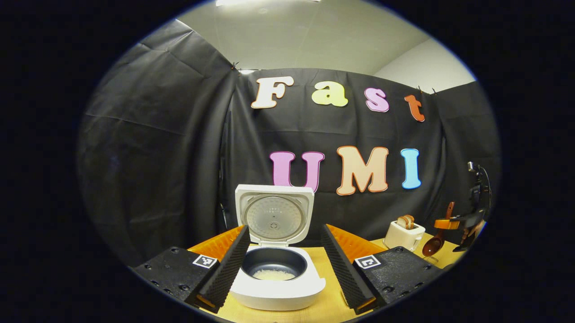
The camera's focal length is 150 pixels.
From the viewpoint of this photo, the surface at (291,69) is 0.896m away.
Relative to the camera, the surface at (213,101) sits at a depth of 0.701m.
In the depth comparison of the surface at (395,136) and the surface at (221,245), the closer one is the surface at (221,245).
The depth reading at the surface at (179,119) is 0.463m.
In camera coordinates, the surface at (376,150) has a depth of 0.705m.
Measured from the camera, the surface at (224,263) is 0.068m away.
